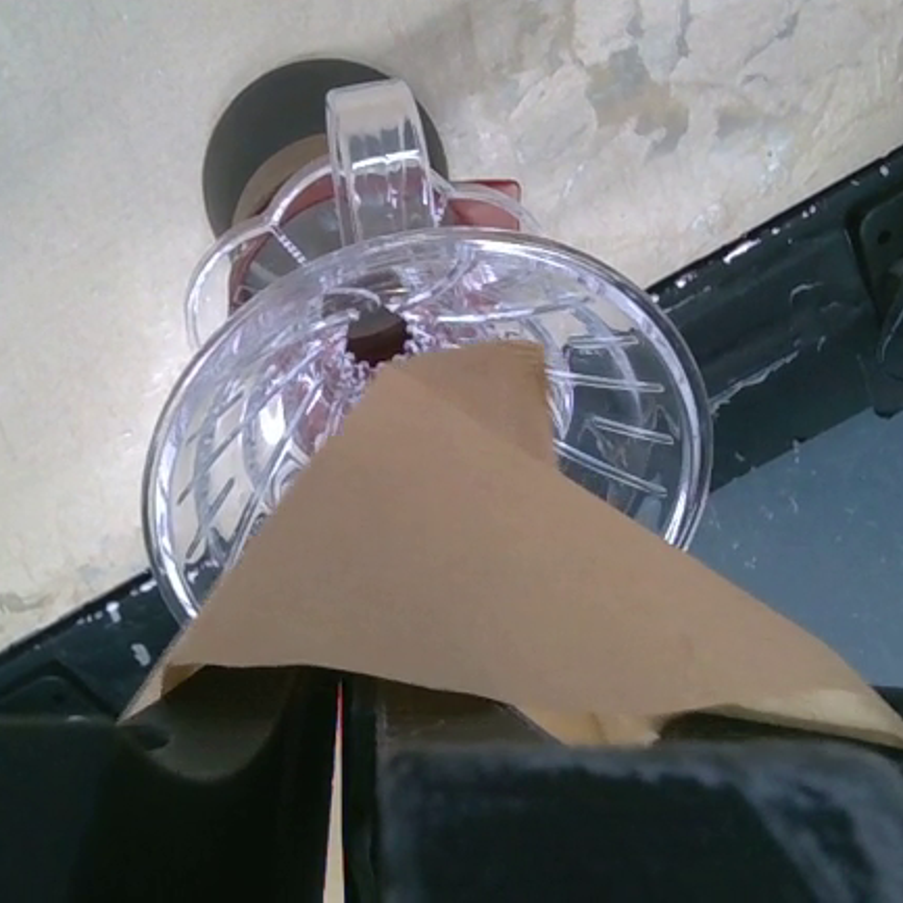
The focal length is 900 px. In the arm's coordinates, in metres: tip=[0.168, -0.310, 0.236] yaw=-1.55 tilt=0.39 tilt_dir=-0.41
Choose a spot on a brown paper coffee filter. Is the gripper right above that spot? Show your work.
Brown paper coffee filter: pixel (441, 570)
Where the gripper would land: (286, 212)
Error right in the image ≈ 0.006 m
Error up in the image ≈ 0.027 m (as if seen from straight overhead; perspective puts the point's pixel below the landing spot)
Image right, in the arm's axes = (cos(yaw), sin(yaw)) = (cos(-1.55), sin(-1.55)) = (0.021, -1.000)
Image up, in the arm's axes = (-sin(yaw), cos(yaw)) = (1.000, 0.021)
Move = error right × image right + error up × image up = 0.006 × (0.021, -1.000) + 0.027 × (1.000, 0.021) = (0.027, -0.005) m
Target = tip + move = (0.168, -0.310) + (0.027, -0.005) = (0.195, -0.315) m
Length of the move = √(0.027² + (-0.005)²) = 0.027 m
Lined up (within 0.02 m)? 0.027 ≥ 0.02, so no
